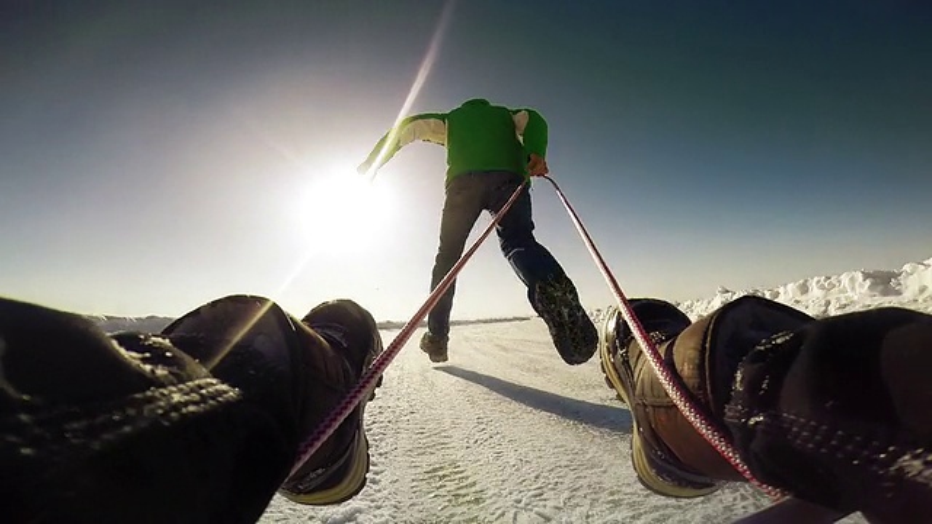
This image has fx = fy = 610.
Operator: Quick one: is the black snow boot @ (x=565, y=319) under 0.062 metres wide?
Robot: No
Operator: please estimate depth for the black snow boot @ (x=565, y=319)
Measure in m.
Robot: The z-distance from the camera to the black snow boot @ (x=565, y=319) is 1.59 metres.
